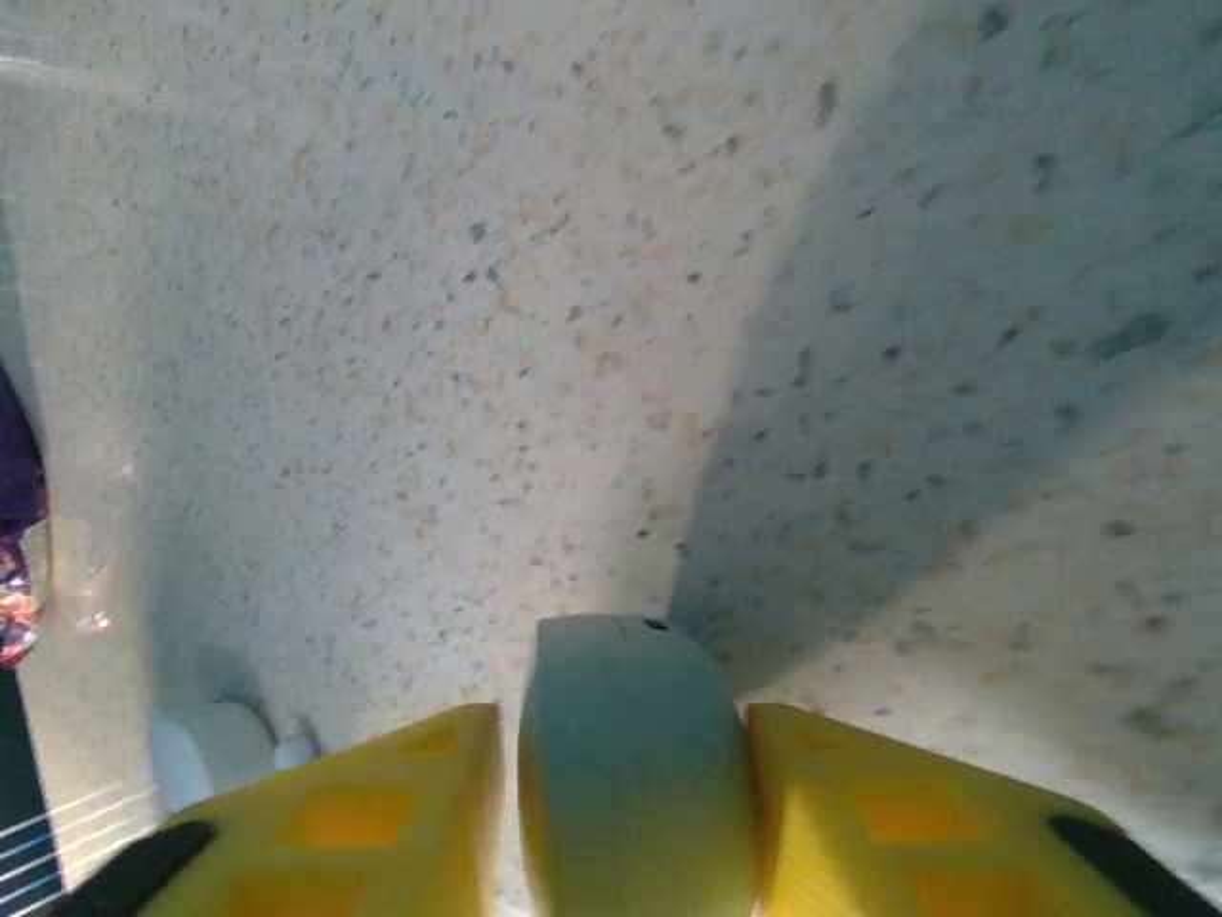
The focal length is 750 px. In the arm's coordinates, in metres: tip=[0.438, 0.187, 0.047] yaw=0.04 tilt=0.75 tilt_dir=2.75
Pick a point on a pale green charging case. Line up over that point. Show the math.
Pale green charging case: at (627, 810)
Spot straight below the gripper: (624, 743)
Gap right in the picture: about 0.010 m
Gap up in the picture: about 0.002 m
Picture right, in the arm's axes = (cos(yaw), sin(yaw)) = (cos(0.04), sin(0.04)) = (0.999, 0.040)
Picture up, in the arm's axes = (-sin(yaw), cos(yaw)) = (-0.040, 0.999)
Move = gap right * picture right + gap up * picture up = 0.010 * (0.999, 0.040) + 0.002 * (-0.040, 0.999) = (0.010, 0.002) m
Target = tip + move = (0.438, 0.187) + (0.010, 0.002) = (0.448, 0.189) m
Length of the move = sqrt(0.010^2 + 0.002^2) = 0.010 m
Already lined up (within 0.02 m)? 0.010 < 0.02, so yes
